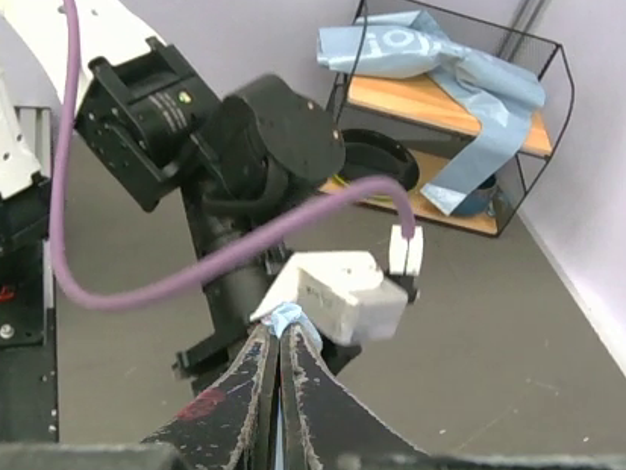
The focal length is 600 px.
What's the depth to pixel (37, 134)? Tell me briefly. That's 83 centimeters.
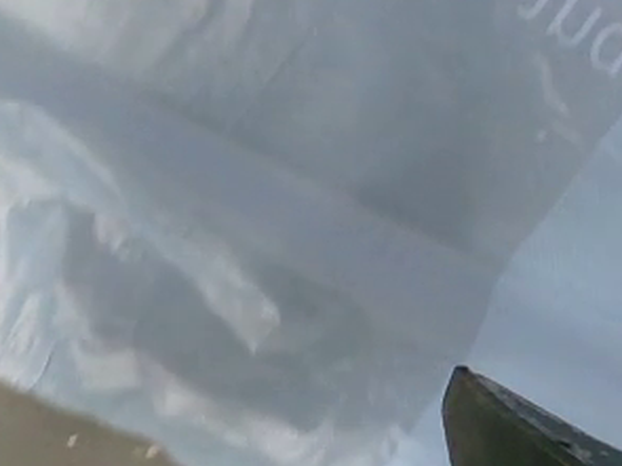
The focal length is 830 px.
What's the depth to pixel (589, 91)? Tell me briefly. That's 18 centimeters.
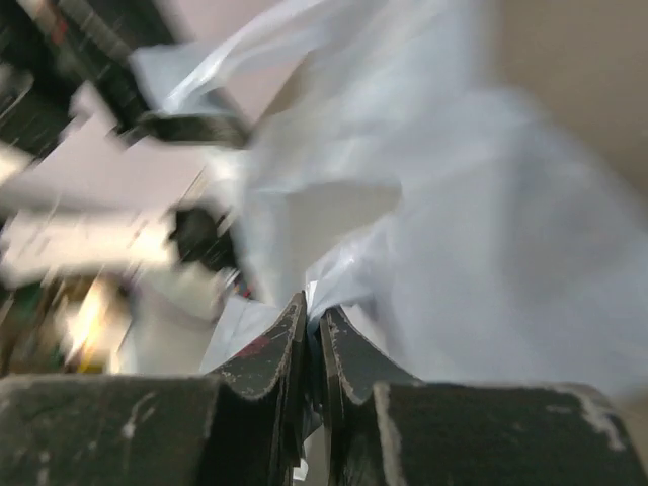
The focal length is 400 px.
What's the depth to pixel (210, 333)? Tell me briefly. That's 67 centimeters.
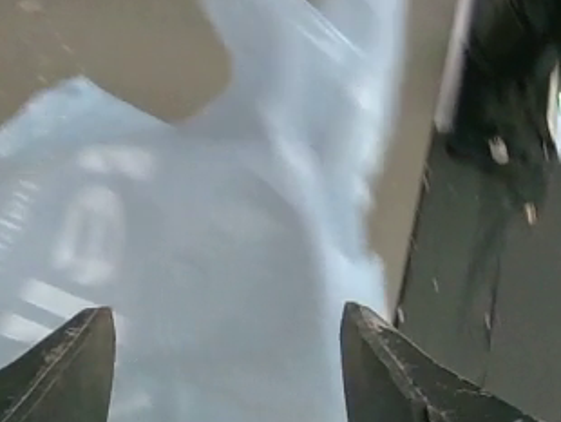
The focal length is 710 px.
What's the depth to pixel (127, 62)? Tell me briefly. That's 51 centimeters.
